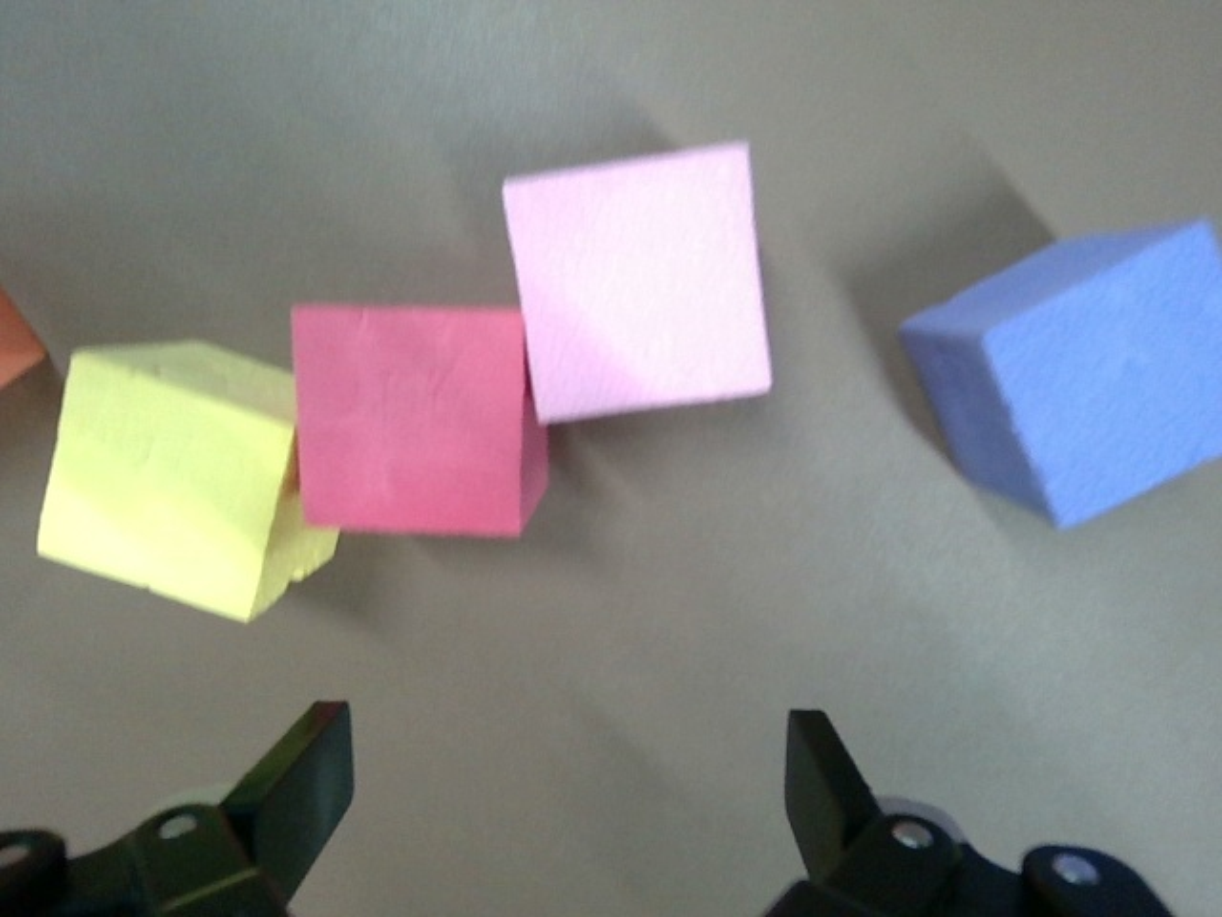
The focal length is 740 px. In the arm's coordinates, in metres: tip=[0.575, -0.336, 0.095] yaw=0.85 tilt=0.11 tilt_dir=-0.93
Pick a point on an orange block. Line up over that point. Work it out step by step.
Orange block: at (23, 352)
Going straight down, the gripper lands at: (594, 587)
Offset right in the image ≈ -0.189 m
Offset up in the image ≈ 0.087 m
Image right, in the arm's axes = (cos(yaw), sin(yaw)) = (cos(0.85), sin(0.85)) = (0.660, 0.751)
Image up, in the arm's axes = (-sin(yaw), cos(yaw)) = (-0.751, 0.660)
Move = offset right · image right + offset up · image up = -0.189 · (0.660, 0.751) + 0.087 · (-0.751, 0.660) = (-0.190, -0.085) m
New position = tip + move = (0.575, -0.336) + (-0.190, -0.085) = (0.385, -0.421) m
Distance to move = √((-0.190)² + (-0.085)²) = 0.208 m
Lined up to begin with (within 0.02 m)? 0.208 ≥ 0.02, so no
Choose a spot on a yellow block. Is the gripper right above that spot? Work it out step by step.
Yellow block: at (172, 491)
Going straight down, the gripper lands at: (594, 587)
Offset right in the image ≈ -0.111 m
Offset up in the image ≈ 0.050 m
Image right, in the arm's axes = (cos(yaw), sin(yaw)) = (cos(0.85), sin(0.85)) = (0.660, 0.751)
Image up, in the arm's axes = (-sin(yaw), cos(yaw)) = (-0.751, 0.660)
Move = offset right · image right + offset up · image up = -0.111 · (0.660, 0.751) + 0.050 · (-0.751, 0.660) = (-0.111, -0.050) m
New position = tip + move = (0.575, -0.336) + (-0.111, -0.050) = (0.464, -0.386) m
Distance to move = √((-0.111)² + (-0.050)²) = 0.122 m
Lined up (within 0.02 m)? 0.122 ≥ 0.02, so no
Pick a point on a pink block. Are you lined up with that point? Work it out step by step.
Pink block: at (422, 438)
Going straight down, the gripper lands at: (594, 587)
Offset right in the image ≈ -0.041 m
Offset up in the image ≈ 0.064 m
Image right, in the arm's axes = (cos(yaw), sin(yaw)) = (cos(0.85), sin(0.85)) = (0.660, 0.751)
Image up, in the arm's axes = (-sin(yaw), cos(yaw)) = (-0.751, 0.660)
Move = offset right · image right + offset up · image up = -0.041 · (0.660, 0.751) + 0.064 · (-0.751, 0.660) = (-0.075, 0.011) m
New position = tip + move = (0.575, -0.336) + (-0.075, 0.011) = (0.500, -0.325) m
Distance to move = √((-0.075)² + 0.011²) = 0.076 m
Lined up (within 0.02 m)? 0.076 ≥ 0.02, so no
